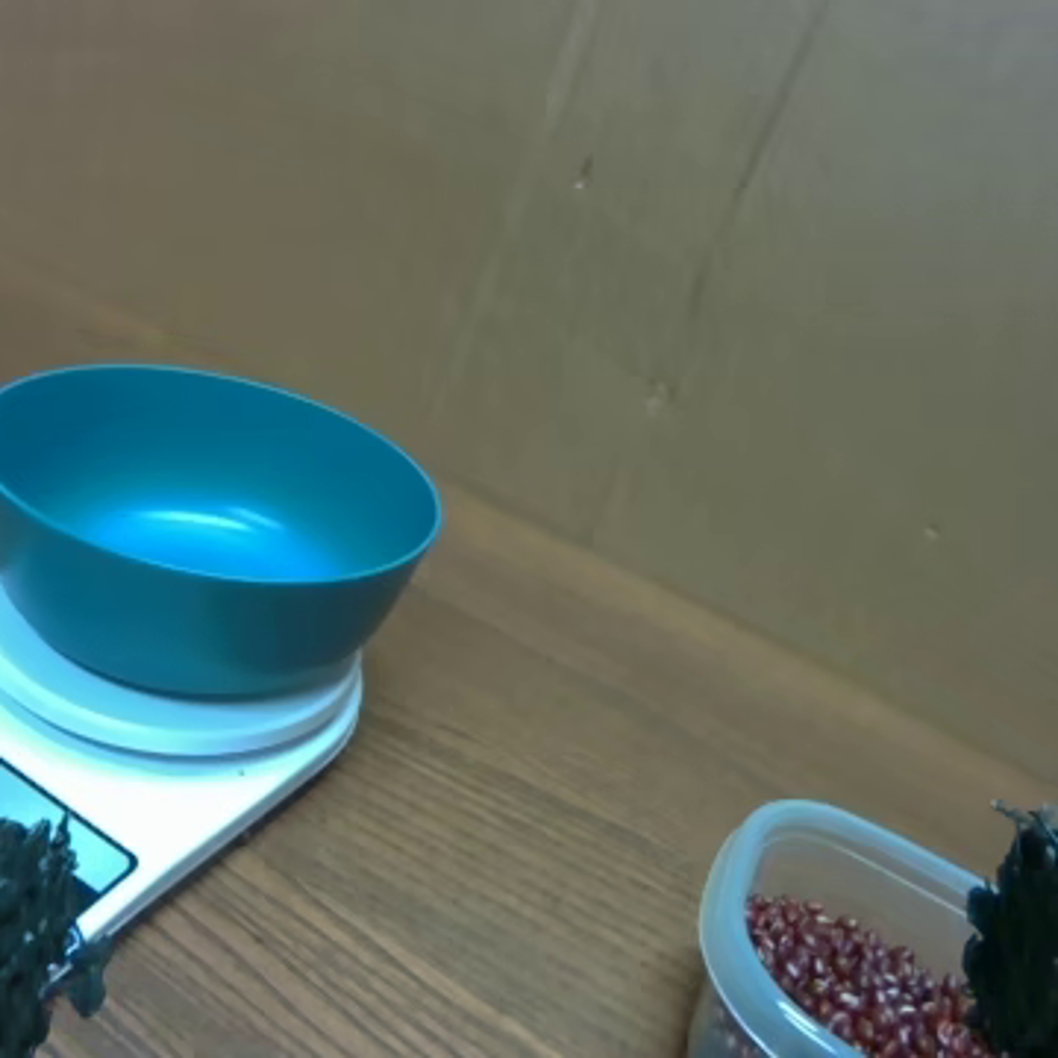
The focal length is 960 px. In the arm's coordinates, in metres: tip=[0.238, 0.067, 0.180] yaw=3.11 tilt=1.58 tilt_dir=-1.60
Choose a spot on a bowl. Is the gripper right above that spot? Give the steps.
Bowl: pixel (216, 518)
Where the gripper would land: below the image
Offset right in the image ≈ -0.102 m
Offset up in the image ≈ 0.312 m
Image right, in the arm's axes = (cos(yaw), sin(yaw)) = (cos(3.11), sin(3.11)) = (-1.000, 0.032)
Image up, in the arm's axes = (-sin(yaw), cos(yaw)) = (-0.032, -1.000)
Move = offset right × image right + offset up × image up = -0.102 × (-1.000, 0.032) + 0.312 × (-0.032, -1.000) = (0.092, -0.315) m
Goal = tip + move = (0.238, 0.067) + (0.092, -0.315) = (0.330, -0.248) m
Distance to move = √(0.092² + (-0.315)²) = 0.328 m
Lined up (within 0.02 m)? 0.328 ≥ 0.02, so no
